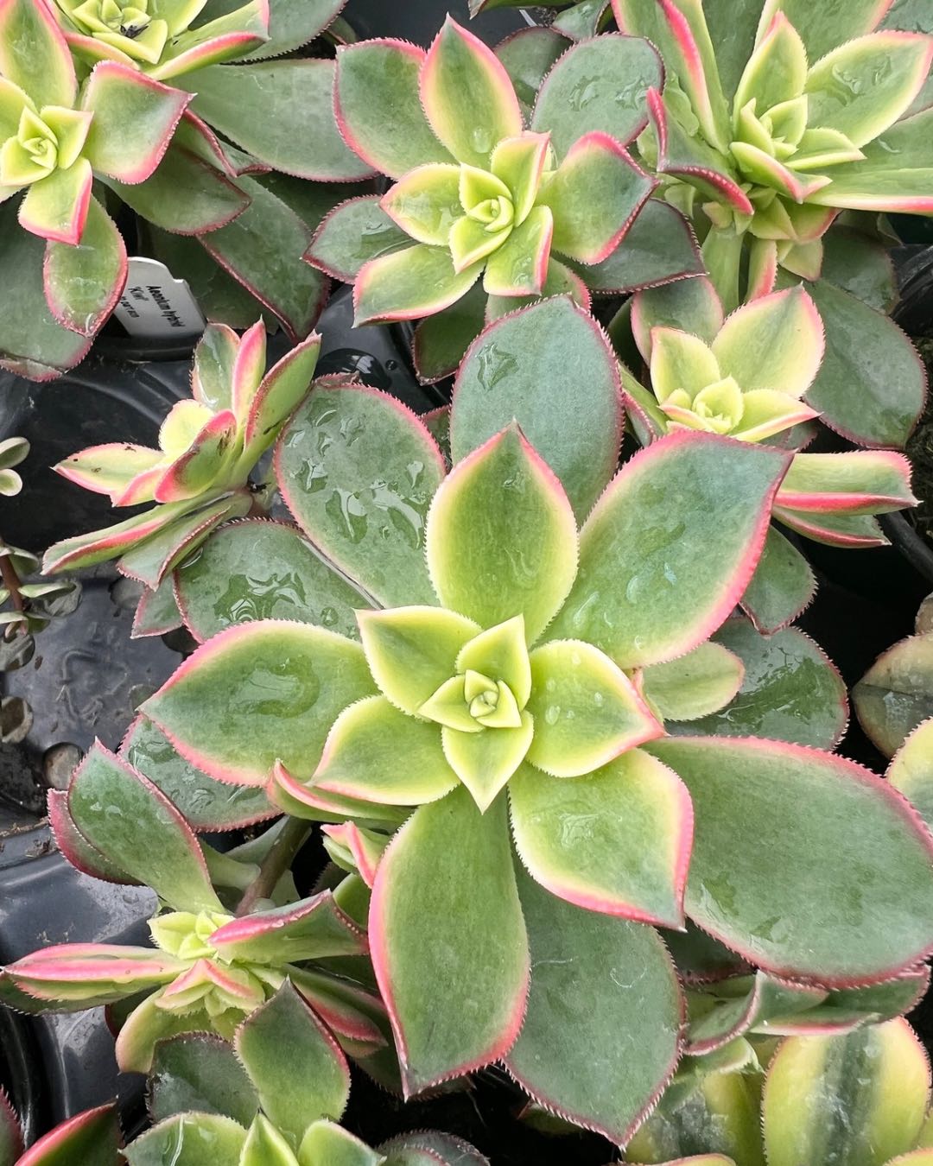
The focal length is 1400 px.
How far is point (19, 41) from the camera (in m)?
0.35
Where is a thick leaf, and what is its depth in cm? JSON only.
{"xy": [449, 941], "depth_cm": 28.0}
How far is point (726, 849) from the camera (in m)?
0.29
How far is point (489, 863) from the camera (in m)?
0.29
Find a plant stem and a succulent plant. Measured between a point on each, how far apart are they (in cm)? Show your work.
Plant stem: pixel (276, 863), depth ≈ 33.9 cm
Succulent plant: pixel (492, 186), depth ≈ 34.6 cm
Offset in the image plane ≈ 17.4 cm
Depth offset = 34.6 - 33.9 = 0.7 cm
Total distance = sqrt(offset in the image plane^2 + depth offset^2) = sqrt(17.4^2 + 0.7^2) = 17.4 cm
